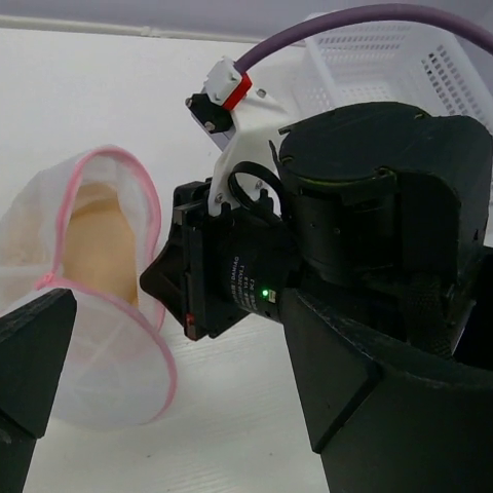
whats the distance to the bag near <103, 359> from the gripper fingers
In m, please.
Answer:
About 0.19 metres from the bag near <103, 359>.
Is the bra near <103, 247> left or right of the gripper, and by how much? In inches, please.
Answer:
About 3 inches left.
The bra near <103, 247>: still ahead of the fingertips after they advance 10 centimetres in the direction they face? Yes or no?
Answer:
yes
